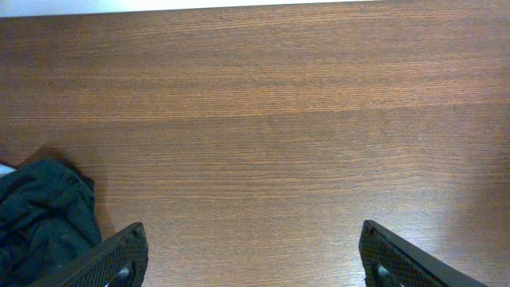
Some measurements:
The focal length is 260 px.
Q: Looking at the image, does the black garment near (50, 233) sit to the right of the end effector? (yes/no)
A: No
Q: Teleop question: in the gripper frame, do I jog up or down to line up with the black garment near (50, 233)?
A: Down
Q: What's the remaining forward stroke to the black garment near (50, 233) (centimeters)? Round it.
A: Approximately 15cm
